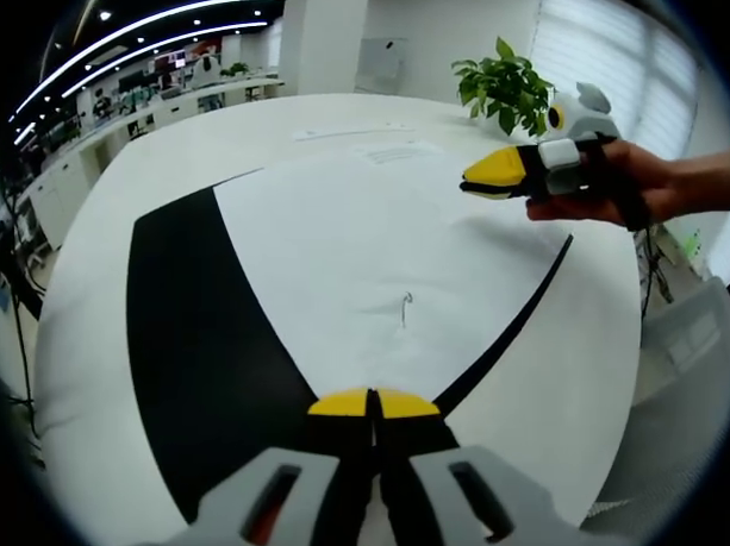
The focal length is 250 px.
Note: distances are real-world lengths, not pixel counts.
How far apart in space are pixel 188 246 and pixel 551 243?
37.1 centimetres

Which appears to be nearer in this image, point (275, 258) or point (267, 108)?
point (275, 258)

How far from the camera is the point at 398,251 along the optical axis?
0.636ft

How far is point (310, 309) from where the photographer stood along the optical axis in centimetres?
15.3

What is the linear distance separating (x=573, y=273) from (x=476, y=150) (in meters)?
0.374

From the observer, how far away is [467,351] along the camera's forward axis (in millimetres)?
140

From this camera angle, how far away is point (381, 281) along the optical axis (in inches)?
6.80

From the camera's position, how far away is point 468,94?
0.663 m

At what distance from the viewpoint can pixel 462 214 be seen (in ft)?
0.784

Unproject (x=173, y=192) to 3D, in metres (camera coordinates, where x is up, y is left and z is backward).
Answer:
(0.105, 0.251, -0.244)

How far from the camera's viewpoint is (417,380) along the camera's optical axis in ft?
0.418

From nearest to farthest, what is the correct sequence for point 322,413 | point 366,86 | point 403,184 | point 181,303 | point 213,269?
point 322,413 → point 181,303 → point 213,269 → point 403,184 → point 366,86

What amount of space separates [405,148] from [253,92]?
521.5 centimetres

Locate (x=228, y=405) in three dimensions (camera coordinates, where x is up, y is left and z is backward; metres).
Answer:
(-0.071, 0.075, -0.107)

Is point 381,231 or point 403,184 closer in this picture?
point 381,231

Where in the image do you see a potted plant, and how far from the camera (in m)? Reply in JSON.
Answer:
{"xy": [506, 88], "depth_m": 0.543}

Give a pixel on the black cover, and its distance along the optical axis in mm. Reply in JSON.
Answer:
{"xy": [192, 333], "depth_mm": 131}

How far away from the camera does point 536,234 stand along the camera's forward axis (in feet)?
0.765

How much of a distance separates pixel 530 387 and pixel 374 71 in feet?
12.015
